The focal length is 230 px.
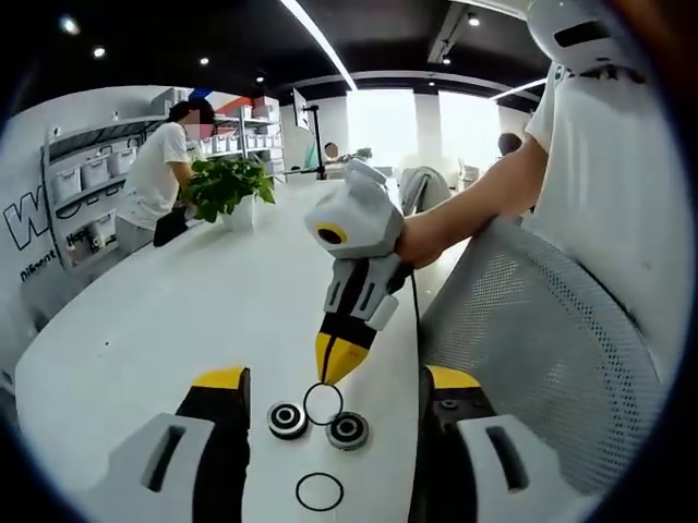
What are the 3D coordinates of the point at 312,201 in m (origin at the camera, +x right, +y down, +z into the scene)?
(-0.161, -0.320, 1.116)

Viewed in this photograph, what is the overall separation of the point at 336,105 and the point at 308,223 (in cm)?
578.3

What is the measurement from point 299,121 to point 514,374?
83.65 inches

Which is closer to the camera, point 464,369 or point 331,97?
point 464,369

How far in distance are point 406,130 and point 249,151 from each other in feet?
11.590

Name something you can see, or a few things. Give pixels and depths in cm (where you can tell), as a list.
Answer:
- thin black rubber ring (324, 404)
- green plant (224, 185): 68.6 cm

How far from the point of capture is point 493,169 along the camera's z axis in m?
0.240

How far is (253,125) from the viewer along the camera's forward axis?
3.517m

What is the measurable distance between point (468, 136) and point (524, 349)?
5.938 metres

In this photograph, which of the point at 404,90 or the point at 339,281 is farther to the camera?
the point at 404,90

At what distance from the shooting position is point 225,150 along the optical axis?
270.8 cm

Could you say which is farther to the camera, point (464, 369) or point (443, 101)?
point (443, 101)

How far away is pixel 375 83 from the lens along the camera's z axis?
4.085m

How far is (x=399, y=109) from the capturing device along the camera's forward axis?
14.424 feet

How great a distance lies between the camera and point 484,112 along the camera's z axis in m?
3.929

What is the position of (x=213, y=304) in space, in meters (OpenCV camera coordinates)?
(-0.263, 0.079, 0.405)

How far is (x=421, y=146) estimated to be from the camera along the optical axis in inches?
184.67

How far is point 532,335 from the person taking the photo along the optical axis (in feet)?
0.486
